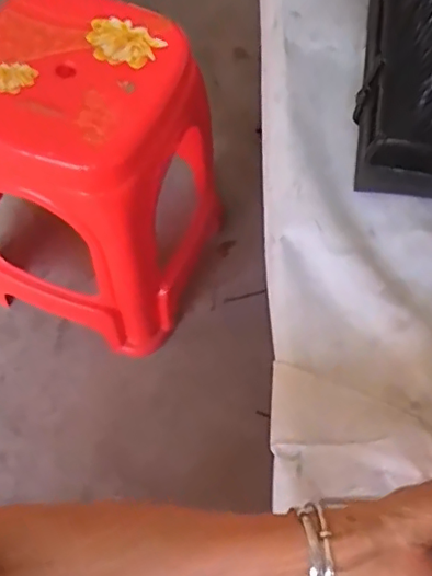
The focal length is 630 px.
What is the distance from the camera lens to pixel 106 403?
1.080 metres

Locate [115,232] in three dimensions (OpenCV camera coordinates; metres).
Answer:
(-0.145, -0.079, 0.895)

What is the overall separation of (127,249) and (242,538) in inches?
24.13

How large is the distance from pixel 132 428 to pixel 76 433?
3.88 inches

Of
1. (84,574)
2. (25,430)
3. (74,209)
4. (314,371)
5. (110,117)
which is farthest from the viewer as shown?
(25,430)

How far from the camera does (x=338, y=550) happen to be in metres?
0.370

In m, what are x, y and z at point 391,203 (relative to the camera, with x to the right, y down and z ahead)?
(0.160, -0.077, 0.594)

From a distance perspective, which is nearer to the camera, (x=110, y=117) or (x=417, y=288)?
(x=417, y=288)

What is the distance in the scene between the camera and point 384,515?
0.390 m

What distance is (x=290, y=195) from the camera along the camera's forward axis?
61.5 centimetres

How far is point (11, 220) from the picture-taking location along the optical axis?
1.218 m

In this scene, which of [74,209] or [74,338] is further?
[74,338]

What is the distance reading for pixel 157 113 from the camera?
0.814 metres

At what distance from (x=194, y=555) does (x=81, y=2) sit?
775mm

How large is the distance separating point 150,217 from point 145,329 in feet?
0.963

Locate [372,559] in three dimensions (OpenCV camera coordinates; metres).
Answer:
(0.092, 0.161, 0.374)

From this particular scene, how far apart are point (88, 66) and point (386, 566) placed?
0.725 metres

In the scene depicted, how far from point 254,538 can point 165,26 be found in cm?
73.0

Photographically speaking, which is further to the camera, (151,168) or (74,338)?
(74,338)

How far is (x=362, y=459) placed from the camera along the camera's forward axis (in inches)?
19.66

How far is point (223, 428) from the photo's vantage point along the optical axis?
3.686 feet

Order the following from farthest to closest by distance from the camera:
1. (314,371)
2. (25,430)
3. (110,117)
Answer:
(25,430)
(110,117)
(314,371)

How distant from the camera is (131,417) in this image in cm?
109.8
